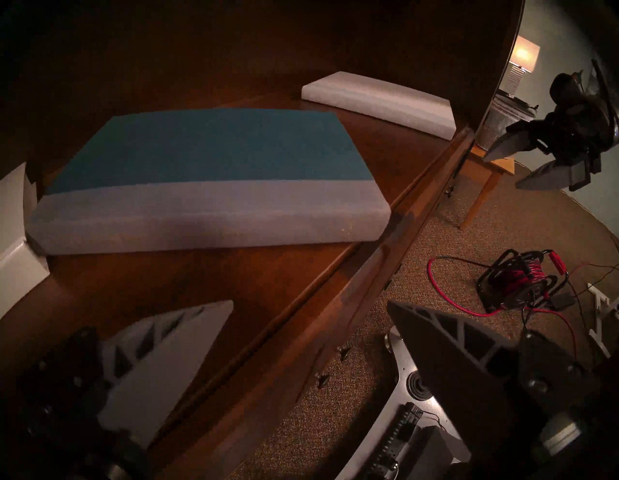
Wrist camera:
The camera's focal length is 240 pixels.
Seen from the camera, pixel [489, 253] lies at a depth of 126.5 centimeters.
Seen from the camera, pixel [527, 300] lies at a depth of 90.8 centimeters.
Seen from the camera, pixel [441, 449] lies at a depth of 50.6 centimeters.
